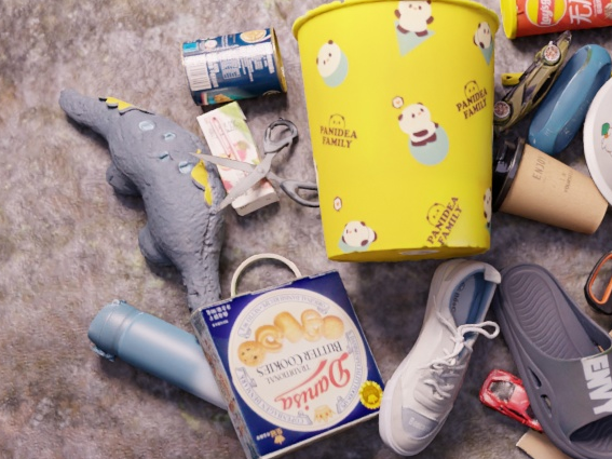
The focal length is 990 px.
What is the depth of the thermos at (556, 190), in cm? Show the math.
Edge pixels: (492, 172), (607, 204)
Real span across the line of sight ≈ 14.1 cm
Apparent span = √((607 − 492)² + (204 − 172)²) = 119 px
Depth = focal length × real span / apparent span = 990 × 14.1 / 119 = 117.3 cm
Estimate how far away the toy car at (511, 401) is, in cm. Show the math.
Edge pixels: (479, 396), (542, 428)
Real span across the line of sight ≈ 8.3 cm
Apparent span = √((542 − 479)² + (428 − 396)²) = 71 px
Depth = focal length × real span / apparent span = 990 × 8.3 / 71 = 115.7 cm
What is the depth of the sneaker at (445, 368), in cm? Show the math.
Edge pixels: (484, 262), (400, 455)
Real span across the line of sight ≈ 24.0 cm
Apparent span = √((484 − 400)² + (455 − 262)²) = 210 px
Depth = focal length × real span / apparent span = 990 × 24.0 / 210 = 113.1 cm
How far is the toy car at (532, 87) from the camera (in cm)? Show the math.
Edge pixels: (569, 31), (496, 130)
Real span across the line of sight ≈ 14.5 cm
Apparent span = √((569 − 496)² + (130 − 31)²) = 123 px
Depth = focal length × real span / apparent span = 990 × 14.5 / 123 = 116.7 cm
